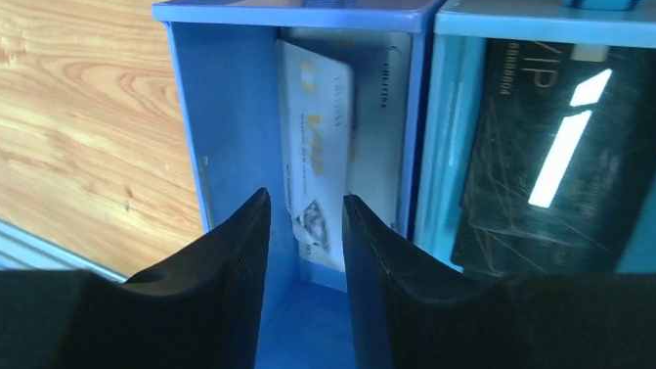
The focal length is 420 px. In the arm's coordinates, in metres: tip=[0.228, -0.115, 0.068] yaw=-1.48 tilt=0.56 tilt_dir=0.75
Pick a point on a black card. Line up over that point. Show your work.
Black card: at (531, 157)
Where the gripper would land: (337, 161)
Gap right in the image ≈ 0.072 m
Gap up in the image ≈ 0.016 m
Image right, in the arm's axes = (cos(yaw), sin(yaw)) = (cos(-1.48), sin(-1.48)) = (0.091, -0.996)
Image up, in the arm's axes = (-sin(yaw), cos(yaw)) = (0.996, 0.091)
Move = gap right * image right + gap up * image up = 0.072 * (0.091, -0.996) + 0.016 * (0.996, 0.091) = (0.022, -0.070) m
New position = tip + move = (0.228, -0.115) + (0.022, -0.070) = (0.250, -0.185) m
Length of the move = sqrt(0.022^2 + (-0.070)^2) = 0.073 m
Lined up before the move (within 0.02 m)? 0.073 >= 0.02, so no
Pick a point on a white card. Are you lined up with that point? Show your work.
White card: at (316, 137)
Where the gripper would land: (337, 161)
Gap right in the image ≈ -0.011 m
Gap up in the image ≈ 0.008 m
Image right, in the arm's axes = (cos(yaw), sin(yaw)) = (cos(-1.48), sin(-1.48)) = (0.091, -0.996)
Image up, in the arm's axes = (-sin(yaw), cos(yaw)) = (0.996, 0.091)
Move = gap right * image right + gap up * image up = -0.011 * (0.091, -0.996) + 0.008 * (0.996, 0.091) = (0.007, 0.012) m
New position = tip + move = (0.228, -0.115) + (0.007, 0.012) = (0.235, -0.103) m
Length of the move = sqrt(0.007^2 + 0.012^2) = 0.014 m
Lined up (within 0.02 m)? 0.014 < 0.02, so yes
